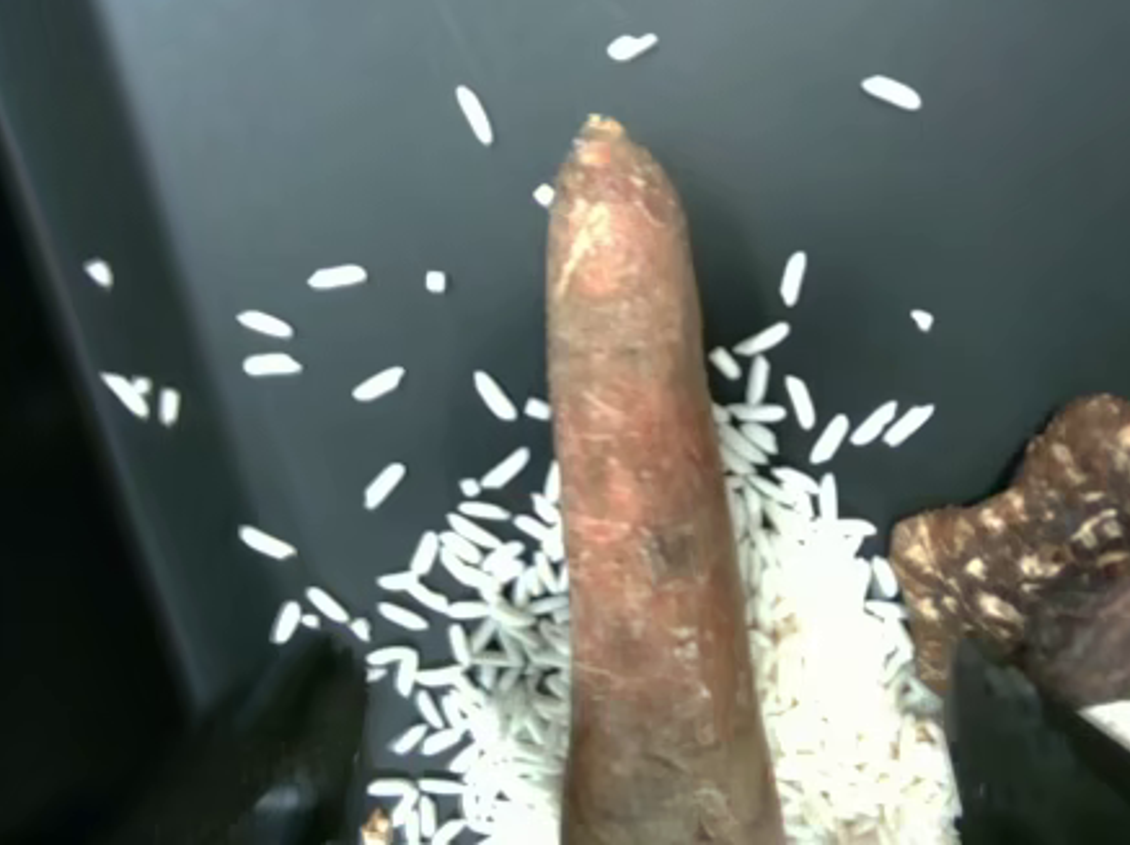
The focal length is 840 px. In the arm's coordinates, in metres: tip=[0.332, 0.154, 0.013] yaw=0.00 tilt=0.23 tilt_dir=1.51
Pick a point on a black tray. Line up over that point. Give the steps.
Black tray: pixel (1120, 202)
Where the gripper would land: (643, 679)
Offset right in the image: about 0.059 m
Offset up in the image: about 0.054 m
Image right, in the arm's axes = (cos(yaw), sin(yaw)) = (cos(0.00), sin(0.00)) = (1.000, 0.000)
Image up, in the arm's axes = (-sin(yaw), cos(yaw)) = (0.000, 1.000)
Move = offset right * image right + offset up * image up = 0.059 * (1.000, 0.000) + 0.054 * (0.000, 1.000) = (0.059, 0.054) m
Goal = tip + move = (0.332, 0.154) + (0.059, 0.054) = (0.391, 0.208) m
Distance to move = sqrt(0.059^2 + 0.054^2) = 0.080 m
Lined up before moving (within 0.02 m)? 0.080 >= 0.02, so no
